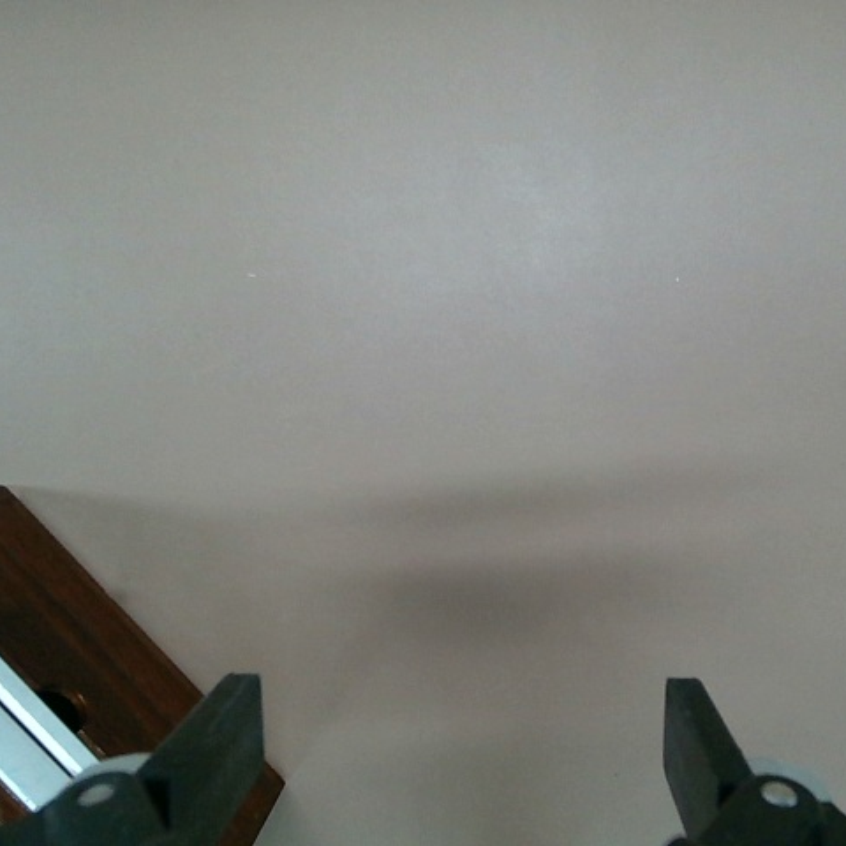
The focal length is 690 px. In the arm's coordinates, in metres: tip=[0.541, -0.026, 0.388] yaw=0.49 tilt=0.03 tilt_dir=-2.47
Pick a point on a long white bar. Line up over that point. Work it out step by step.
Long white bar: at (2, 716)
Spot straight below the gripper: (505, 413)
Error right in the picture ≈ -0.310 m
Error up in the picture ≈ -0.162 m
Picture right, in the arm's axes = (cos(yaw), sin(yaw)) = (cos(0.49), sin(0.49)) = (0.882, 0.471)
Picture up, in the arm's axes = (-sin(yaw), cos(yaw)) = (-0.471, 0.882)
Move = error right × picture right + error up × picture up = -0.310 × (0.882, 0.471) + (-0.162) × (-0.471, 0.882) = (-0.197, -0.289) m
Target = tip + move = (0.541, -0.026) + (-0.197, -0.289) = (0.344, -0.315) m
Distance to move = √((-0.197)² + (-0.289)²) = 0.350 m
Lined up to begin with (within 0.02 m)? 0.350 ≥ 0.02, so no
